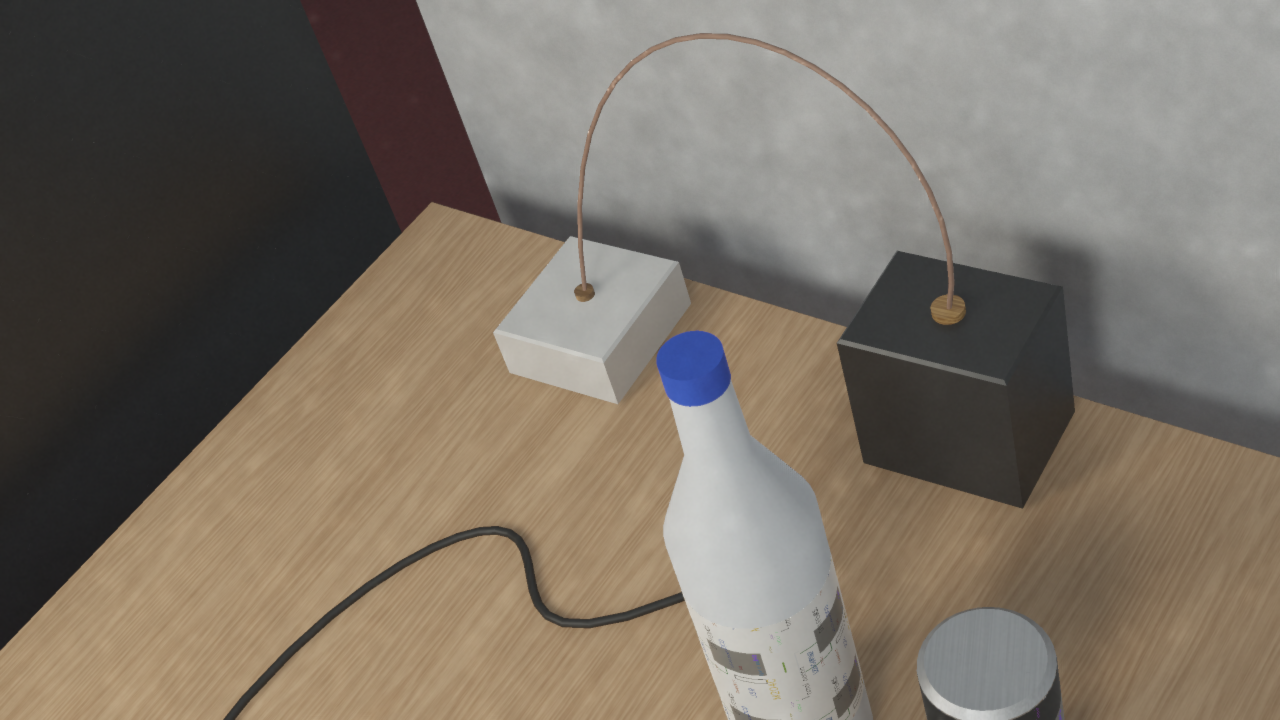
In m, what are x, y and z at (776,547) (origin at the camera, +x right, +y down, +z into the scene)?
(0.063, 0.087, 0.839)

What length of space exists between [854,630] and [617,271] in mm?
323

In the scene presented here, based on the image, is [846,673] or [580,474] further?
[580,474]

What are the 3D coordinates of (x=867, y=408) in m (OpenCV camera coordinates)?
(0.135, 0.029, 1.075)

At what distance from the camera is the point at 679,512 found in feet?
2.781

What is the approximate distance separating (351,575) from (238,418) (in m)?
0.190

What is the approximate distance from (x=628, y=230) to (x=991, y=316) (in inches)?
17.16

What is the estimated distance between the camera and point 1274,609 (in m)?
0.981

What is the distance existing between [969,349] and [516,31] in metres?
0.461

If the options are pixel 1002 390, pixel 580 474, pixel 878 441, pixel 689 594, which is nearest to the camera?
pixel 689 594

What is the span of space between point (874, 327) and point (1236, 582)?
244 millimetres

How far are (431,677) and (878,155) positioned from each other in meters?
0.436

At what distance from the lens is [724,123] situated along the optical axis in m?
1.241

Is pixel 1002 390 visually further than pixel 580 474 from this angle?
No

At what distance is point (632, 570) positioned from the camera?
1105mm

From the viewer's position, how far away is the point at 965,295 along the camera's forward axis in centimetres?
104.4

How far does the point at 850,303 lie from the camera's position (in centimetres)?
130.3

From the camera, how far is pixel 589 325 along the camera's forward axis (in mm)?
1201

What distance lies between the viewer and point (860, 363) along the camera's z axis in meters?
1.047

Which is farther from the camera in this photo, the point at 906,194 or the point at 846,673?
the point at 906,194

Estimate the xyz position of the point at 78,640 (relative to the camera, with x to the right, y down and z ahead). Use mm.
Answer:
(-364, 182, 1172)

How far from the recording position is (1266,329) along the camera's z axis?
1.081 m

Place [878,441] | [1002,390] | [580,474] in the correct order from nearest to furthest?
[1002,390]
[878,441]
[580,474]
